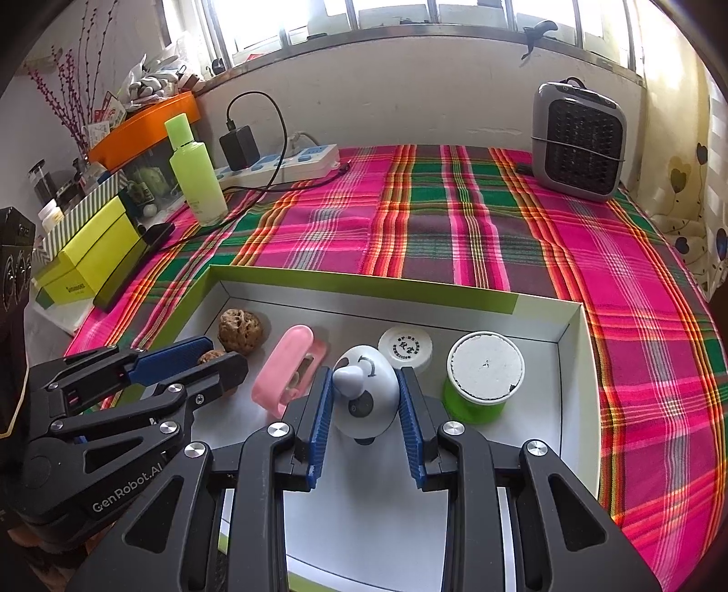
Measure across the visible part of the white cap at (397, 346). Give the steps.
True span ≈ 2.7 cm
Endpoints: (378, 344), (432, 350)
Apparent span = √((432 − 378)² + (350 − 344)²) = 54 px
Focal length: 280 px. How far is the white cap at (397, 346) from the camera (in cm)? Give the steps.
Depth = focal length × true span / apparent span = 280 × 2.7 / 54 = 14.0 cm
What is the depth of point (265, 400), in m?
0.127
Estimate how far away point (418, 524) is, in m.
0.093
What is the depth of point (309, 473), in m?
0.067
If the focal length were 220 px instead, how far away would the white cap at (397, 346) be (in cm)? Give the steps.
Depth = focal length × true span / apparent span = 220 × 2.7 / 54 = 11.0 cm
